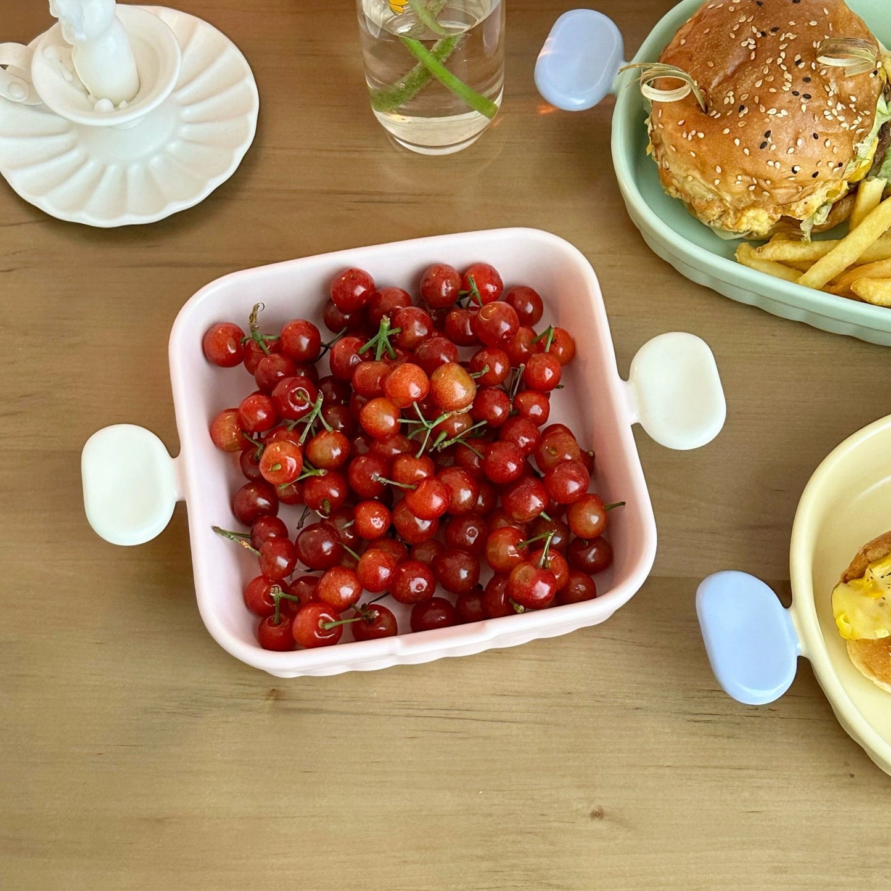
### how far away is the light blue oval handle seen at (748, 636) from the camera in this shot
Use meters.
0.603 m

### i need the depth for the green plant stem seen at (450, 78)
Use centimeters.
69.8 cm

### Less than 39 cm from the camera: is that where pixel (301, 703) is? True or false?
False

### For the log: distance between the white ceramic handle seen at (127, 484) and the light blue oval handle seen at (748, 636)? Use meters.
0.272 m

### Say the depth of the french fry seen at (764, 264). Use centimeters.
70.1 cm

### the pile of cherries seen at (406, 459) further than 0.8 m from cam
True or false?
False

